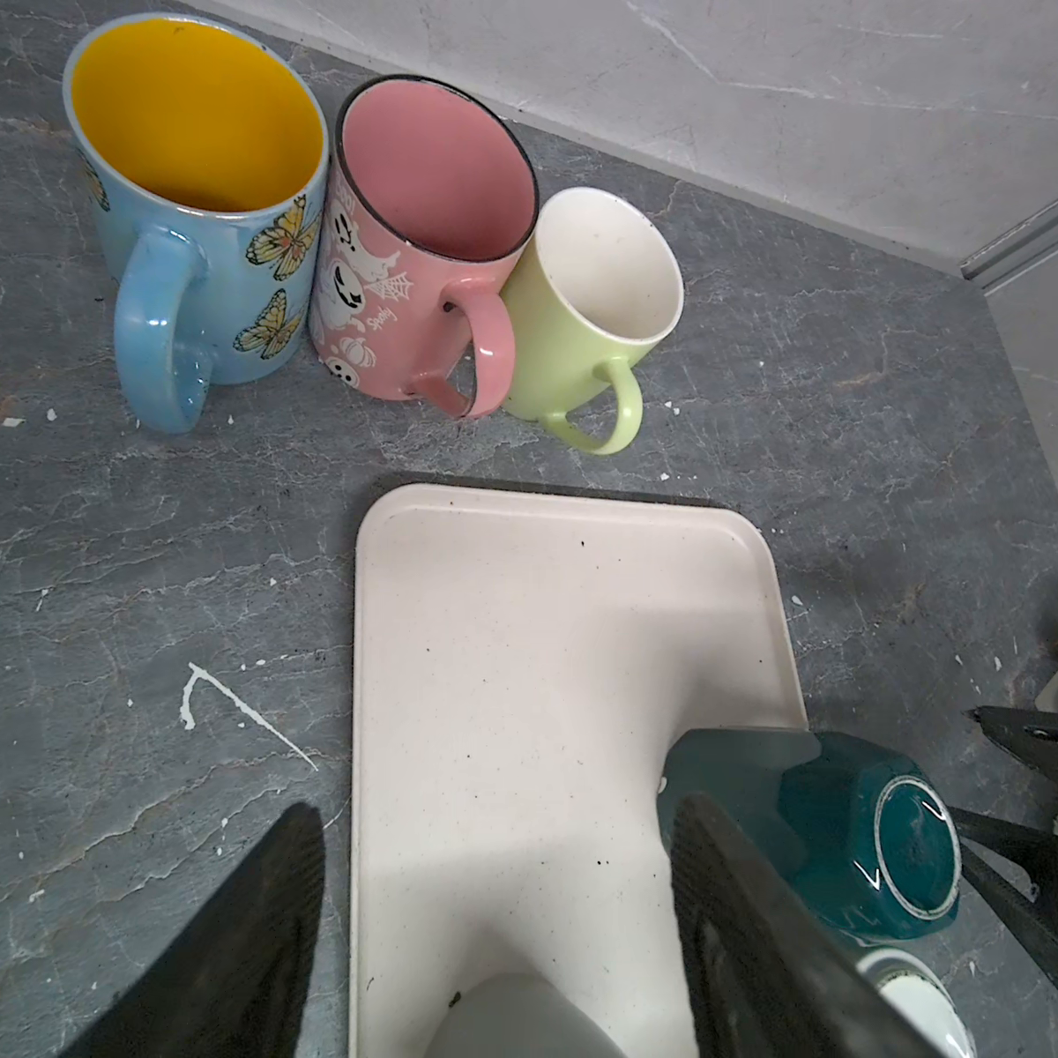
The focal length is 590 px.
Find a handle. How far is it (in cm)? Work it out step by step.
Location: (163, 383)
Edges: (160, 227), (160, 430)
Apparent size = 430 - 227 = 203 px
Real size ~ 7.2 cm
Distance = focal length * real size / apparent size = 590 * 7.2 / 203 = 20.9 cm
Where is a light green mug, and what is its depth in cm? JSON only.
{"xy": [592, 292], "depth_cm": 33.1}
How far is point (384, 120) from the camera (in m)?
0.253
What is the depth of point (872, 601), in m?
0.433
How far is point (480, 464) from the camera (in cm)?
34.2
